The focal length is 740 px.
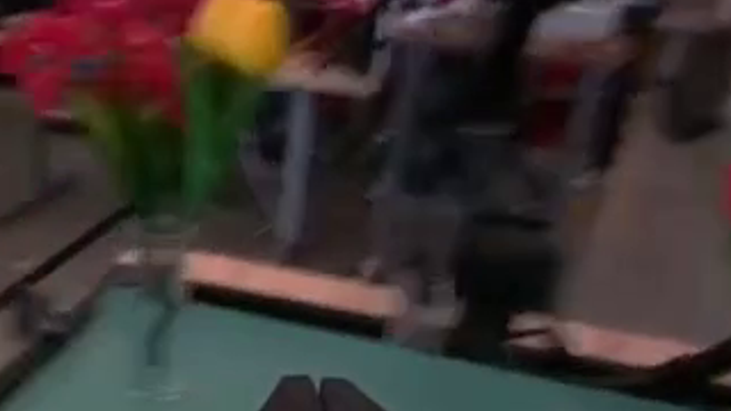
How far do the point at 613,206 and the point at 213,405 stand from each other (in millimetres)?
3943

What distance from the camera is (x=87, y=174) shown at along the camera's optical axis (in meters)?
3.75

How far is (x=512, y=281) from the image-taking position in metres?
0.64

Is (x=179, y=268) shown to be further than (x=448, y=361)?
No

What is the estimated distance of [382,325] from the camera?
0.73m

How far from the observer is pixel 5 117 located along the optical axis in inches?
175.80

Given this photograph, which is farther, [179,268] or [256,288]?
[256,288]

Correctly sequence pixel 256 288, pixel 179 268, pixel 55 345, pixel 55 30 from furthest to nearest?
pixel 256 288 > pixel 55 345 > pixel 179 268 > pixel 55 30

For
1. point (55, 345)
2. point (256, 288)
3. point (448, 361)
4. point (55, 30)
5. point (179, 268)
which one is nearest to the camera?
point (55, 30)

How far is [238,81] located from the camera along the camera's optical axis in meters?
0.49

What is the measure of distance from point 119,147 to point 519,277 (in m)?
0.34

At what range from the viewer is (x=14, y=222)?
119.24 inches

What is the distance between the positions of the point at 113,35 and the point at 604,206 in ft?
13.15

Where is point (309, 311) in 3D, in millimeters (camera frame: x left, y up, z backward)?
(58, -107, -741)

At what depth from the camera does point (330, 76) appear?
2876mm

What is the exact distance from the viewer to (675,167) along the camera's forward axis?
5.18 meters

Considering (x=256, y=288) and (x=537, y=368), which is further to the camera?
(x=256, y=288)

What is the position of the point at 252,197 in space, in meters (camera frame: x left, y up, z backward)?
(0.560, 0.036, -3.617)

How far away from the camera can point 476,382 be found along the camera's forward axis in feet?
2.14

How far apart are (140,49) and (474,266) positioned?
32.6cm

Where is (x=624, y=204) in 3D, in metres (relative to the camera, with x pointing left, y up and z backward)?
(-1.397, -0.010, -4.313)

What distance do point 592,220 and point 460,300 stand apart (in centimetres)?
347.4

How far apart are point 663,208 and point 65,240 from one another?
3.16m
